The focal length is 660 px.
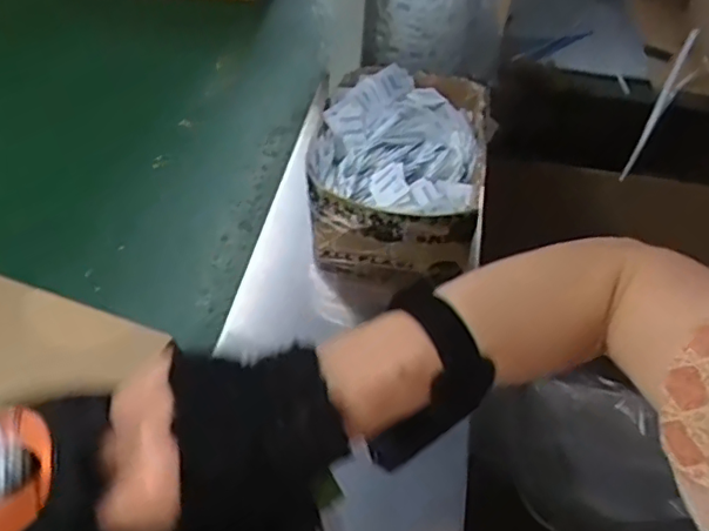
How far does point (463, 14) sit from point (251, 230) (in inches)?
13.69

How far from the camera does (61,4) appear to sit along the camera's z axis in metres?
1.066

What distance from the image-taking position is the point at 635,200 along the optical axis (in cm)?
92.7

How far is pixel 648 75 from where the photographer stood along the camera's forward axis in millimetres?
887

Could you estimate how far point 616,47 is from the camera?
930 millimetres

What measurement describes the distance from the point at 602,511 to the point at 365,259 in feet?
1.346

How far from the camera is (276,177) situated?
0.782 metres

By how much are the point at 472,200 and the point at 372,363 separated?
35.6 cm

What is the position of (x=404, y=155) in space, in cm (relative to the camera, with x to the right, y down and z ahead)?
(5.2, -11.5, 68.8)

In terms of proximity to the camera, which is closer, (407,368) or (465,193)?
(407,368)

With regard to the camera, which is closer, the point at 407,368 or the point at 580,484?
the point at 407,368

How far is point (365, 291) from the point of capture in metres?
0.699

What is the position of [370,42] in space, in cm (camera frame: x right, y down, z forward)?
(1.9, -27.1, 80.3)

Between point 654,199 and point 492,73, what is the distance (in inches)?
11.29

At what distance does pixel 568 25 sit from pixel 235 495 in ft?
3.175

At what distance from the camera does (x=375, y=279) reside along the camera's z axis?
2.255 feet

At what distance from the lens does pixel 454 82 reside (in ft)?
2.417

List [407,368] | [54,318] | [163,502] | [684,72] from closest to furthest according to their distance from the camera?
[163,502] → [407,368] → [54,318] → [684,72]

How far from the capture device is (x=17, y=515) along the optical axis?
9.79 inches

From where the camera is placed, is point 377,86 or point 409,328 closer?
point 409,328

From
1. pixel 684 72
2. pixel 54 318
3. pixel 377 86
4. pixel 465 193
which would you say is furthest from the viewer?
pixel 684 72

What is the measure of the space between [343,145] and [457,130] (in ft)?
0.401

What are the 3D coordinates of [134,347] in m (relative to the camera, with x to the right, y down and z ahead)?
(-0.161, 0.060, 0.483)
